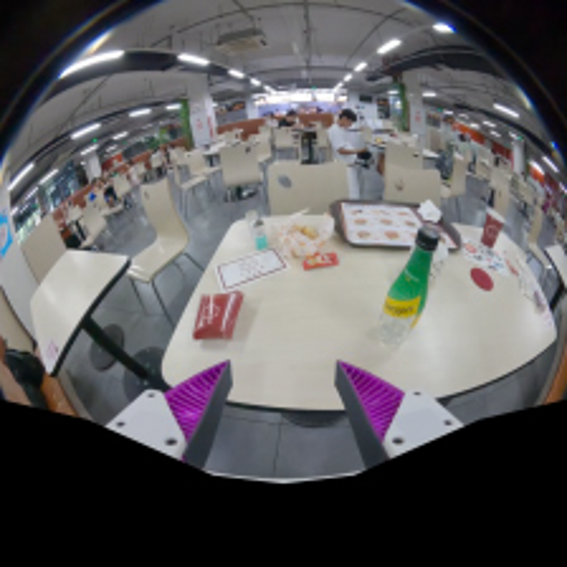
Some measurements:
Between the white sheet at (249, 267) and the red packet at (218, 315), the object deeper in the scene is the white sheet.
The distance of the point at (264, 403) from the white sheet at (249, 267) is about 340 mm.
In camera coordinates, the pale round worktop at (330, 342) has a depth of 376 mm.
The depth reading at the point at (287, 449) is 811 mm.
